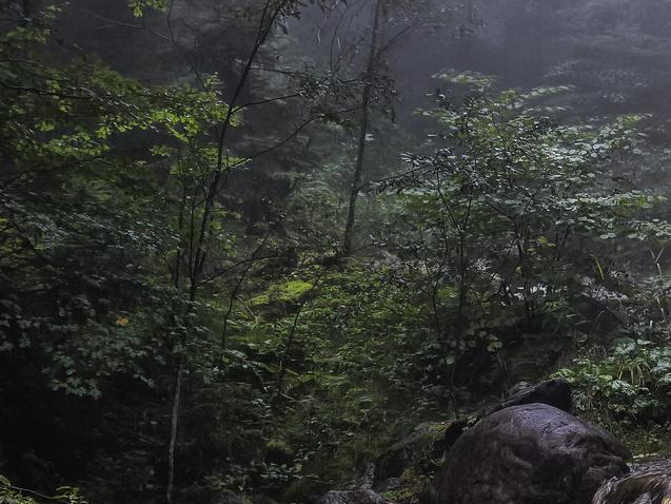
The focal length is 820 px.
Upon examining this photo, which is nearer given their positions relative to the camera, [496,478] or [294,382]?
[496,478]

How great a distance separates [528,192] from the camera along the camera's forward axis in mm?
10731

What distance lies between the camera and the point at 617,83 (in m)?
37.9

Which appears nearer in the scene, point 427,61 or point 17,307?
point 17,307

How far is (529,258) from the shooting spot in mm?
11231

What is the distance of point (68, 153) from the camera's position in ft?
30.2

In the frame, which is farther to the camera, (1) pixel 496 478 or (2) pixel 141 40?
(2) pixel 141 40

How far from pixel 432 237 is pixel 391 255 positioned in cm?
143

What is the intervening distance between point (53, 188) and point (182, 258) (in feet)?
6.08

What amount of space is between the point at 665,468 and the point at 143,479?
17.2 feet

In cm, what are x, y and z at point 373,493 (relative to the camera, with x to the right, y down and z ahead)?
(44, 260, 895)

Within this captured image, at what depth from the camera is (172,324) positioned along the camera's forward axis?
360 inches

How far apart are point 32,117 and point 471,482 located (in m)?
5.42

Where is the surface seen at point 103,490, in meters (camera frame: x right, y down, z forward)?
(-2.09, 2.35, 8.94)

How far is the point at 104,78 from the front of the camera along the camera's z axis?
922 centimetres

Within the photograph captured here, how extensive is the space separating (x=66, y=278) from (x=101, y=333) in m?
0.69

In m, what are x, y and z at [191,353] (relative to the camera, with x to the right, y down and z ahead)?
(-1.34, 1.07, 9.26)

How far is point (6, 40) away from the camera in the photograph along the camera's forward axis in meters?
8.88

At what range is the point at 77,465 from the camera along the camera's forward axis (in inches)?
359

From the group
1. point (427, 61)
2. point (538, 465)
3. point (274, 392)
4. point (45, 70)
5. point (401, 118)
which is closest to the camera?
point (538, 465)

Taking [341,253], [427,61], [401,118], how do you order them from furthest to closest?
1. [427,61]
2. [401,118]
3. [341,253]

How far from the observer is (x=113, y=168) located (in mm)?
9338

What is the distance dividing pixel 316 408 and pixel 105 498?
2.89 metres
